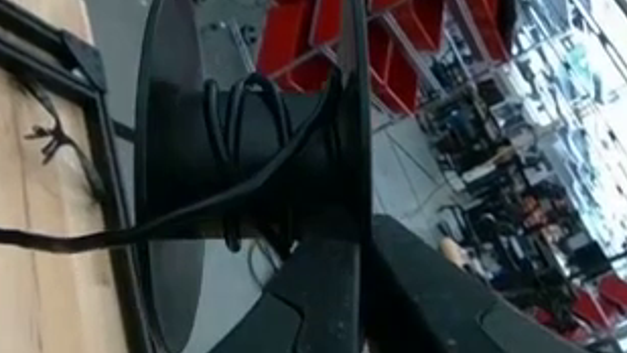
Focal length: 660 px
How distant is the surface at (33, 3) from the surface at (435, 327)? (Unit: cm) About 72.6 cm.
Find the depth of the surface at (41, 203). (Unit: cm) About 57.4 cm.
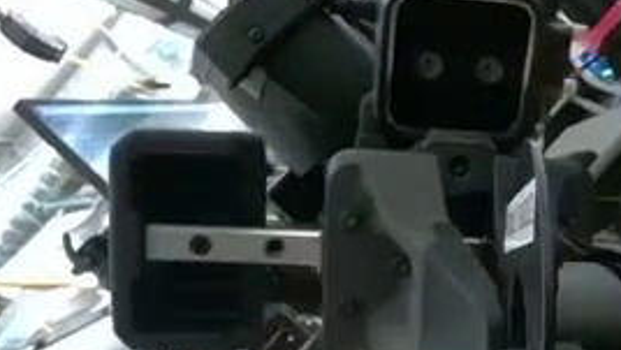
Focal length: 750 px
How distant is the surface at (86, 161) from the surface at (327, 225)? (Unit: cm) About 90.0 cm.
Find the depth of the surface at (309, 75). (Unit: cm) About 29.4 cm.
